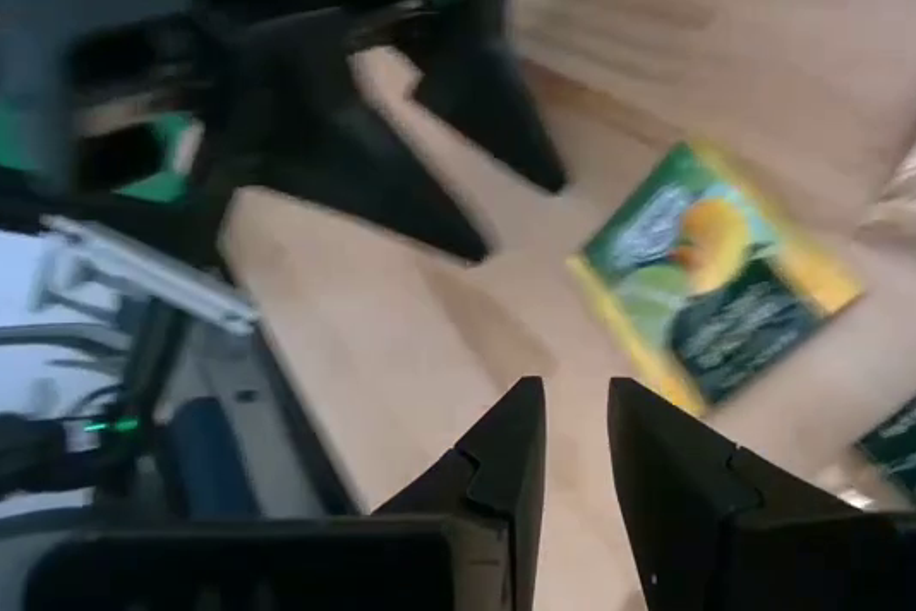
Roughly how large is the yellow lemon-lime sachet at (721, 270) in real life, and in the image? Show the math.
Real size ≈ 6.4 cm
Opposite edges: (635, 363), (775, 212)
Size in the image = √((775 − 635)² + (363 − 212)²) = 206 px
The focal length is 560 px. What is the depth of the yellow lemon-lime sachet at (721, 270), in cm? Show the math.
Distance = focal length × real size ÷ size in the image = 560 × 6.4 ÷ 206 = 17.4 cm
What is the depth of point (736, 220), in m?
0.170
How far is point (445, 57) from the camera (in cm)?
20.1
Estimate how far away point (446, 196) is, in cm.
15.9
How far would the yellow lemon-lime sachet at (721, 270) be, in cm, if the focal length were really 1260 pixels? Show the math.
Distance = focal length × real size ÷ size in the image = 1260 × 6.4 ÷ 206 = 39.1 cm
